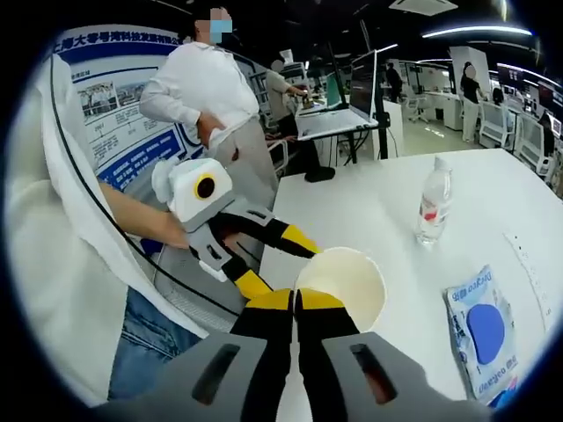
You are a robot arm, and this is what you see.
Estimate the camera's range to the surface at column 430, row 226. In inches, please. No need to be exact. 10 in
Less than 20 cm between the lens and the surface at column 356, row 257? yes
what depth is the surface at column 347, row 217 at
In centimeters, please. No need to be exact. 42 cm
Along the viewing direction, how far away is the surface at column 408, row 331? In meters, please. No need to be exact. 0.18 m
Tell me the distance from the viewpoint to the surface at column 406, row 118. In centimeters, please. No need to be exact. 351 cm
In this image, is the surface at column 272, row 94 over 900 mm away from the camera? yes
